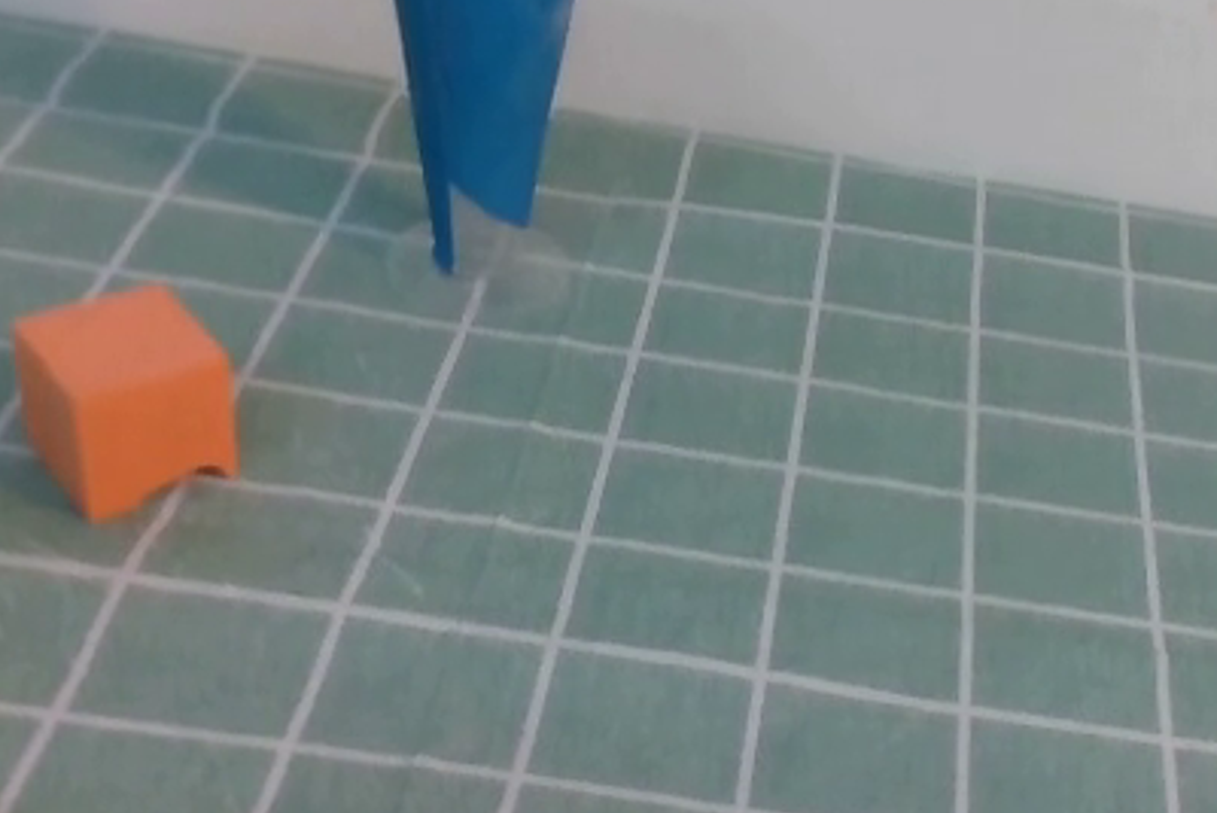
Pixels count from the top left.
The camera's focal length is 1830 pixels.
What distance separates the tall dark-blue paper cone from the camera in centimeters? A rough figure will do. Format: JSON
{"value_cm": 48}
What distance separates the orange cube from the camera in centimeters? A rough figure will do. Format: JSON
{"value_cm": 43}
Test: the orange cube width greater than 3 centimetres? Format: JSON
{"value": true}
